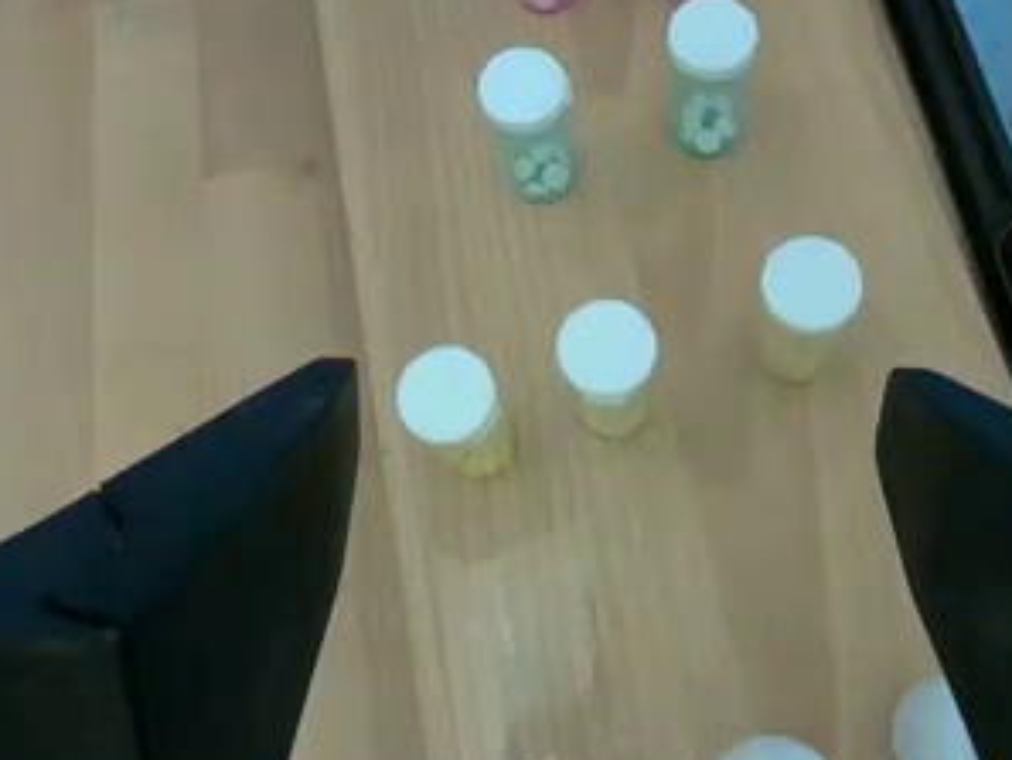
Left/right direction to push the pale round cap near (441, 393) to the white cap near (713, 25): right.
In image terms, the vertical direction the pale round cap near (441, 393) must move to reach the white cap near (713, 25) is up.
